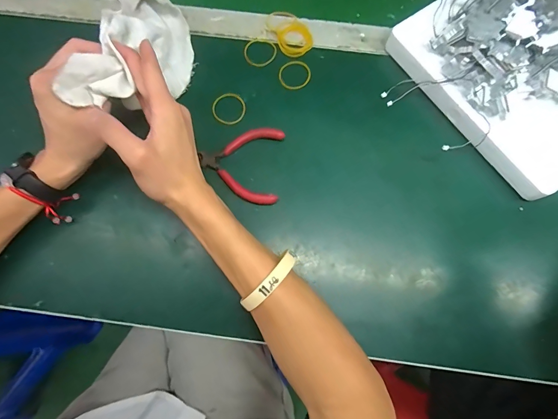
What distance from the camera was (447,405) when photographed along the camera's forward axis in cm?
51.4

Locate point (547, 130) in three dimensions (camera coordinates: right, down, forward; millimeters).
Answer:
(293, -87, 352)

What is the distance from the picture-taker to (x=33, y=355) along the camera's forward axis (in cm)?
81.4

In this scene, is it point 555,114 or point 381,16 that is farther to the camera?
point 381,16

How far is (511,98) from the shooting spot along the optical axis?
0.359 m

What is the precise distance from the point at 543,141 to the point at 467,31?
0.475ft

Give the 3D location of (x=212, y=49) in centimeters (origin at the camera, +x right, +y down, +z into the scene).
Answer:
(-8.3, -19.8, 39.0)

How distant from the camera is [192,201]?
0.926 ft

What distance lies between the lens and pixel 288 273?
28.0 centimetres

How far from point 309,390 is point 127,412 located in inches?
11.69

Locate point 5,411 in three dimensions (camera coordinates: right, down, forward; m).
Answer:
(-0.727, 0.535, 0.825)

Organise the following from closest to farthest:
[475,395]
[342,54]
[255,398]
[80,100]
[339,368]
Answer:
1. [339,368]
2. [80,100]
3. [342,54]
4. [255,398]
5. [475,395]

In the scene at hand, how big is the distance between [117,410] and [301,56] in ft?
1.699

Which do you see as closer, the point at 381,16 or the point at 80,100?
the point at 80,100

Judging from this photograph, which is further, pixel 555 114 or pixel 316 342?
pixel 555 114

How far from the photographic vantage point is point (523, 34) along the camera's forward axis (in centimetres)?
33.7

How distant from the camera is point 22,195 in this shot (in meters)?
0.305

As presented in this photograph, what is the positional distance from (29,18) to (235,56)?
10.98 inches

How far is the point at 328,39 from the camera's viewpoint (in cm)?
39.8

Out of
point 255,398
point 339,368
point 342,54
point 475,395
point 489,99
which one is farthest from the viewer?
point 475,395

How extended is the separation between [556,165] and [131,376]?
588mm

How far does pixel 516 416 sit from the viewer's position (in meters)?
0.432

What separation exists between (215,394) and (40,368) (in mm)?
716
